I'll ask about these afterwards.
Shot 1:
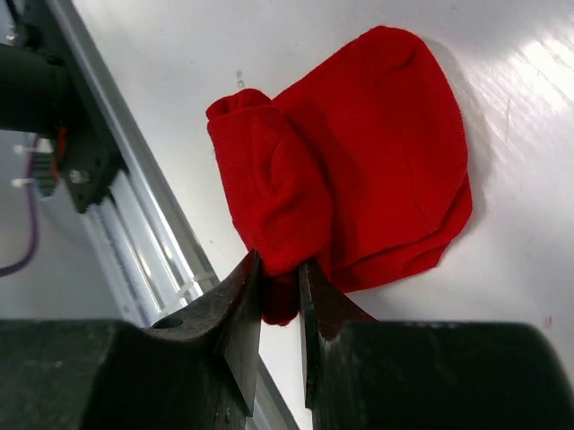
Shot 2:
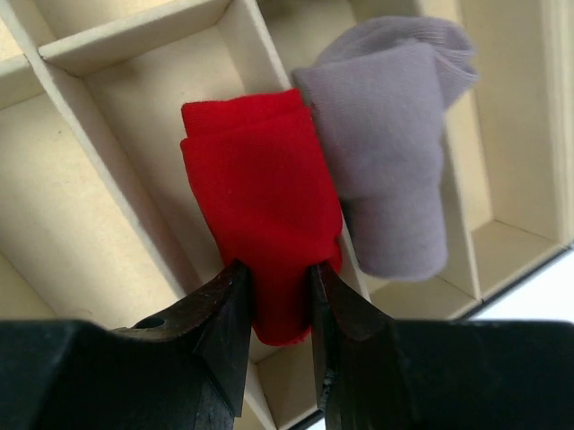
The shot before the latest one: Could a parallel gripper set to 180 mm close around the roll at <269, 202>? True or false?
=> true
